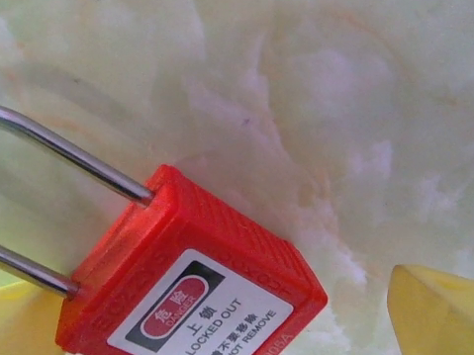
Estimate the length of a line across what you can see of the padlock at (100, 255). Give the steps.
Real size ≈ 3.7 cm
Edges: (67, 350), (128, 178)
Size in pixels = sqrt((128 - 67)^2 + (350 - 178)^2) = 182 px
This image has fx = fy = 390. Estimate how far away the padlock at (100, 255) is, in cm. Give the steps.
Distance = focal length * real size / size in pixels = 390 * 3.7 / 182 = 7.9 cm
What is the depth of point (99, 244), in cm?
9.0
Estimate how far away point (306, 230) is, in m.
0.103
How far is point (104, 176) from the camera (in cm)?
8.0
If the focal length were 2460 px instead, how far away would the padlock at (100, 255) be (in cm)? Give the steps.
Distance = focal length * real size / size in pixels = 2460 * 3.7 / 182 = 50.0 cm
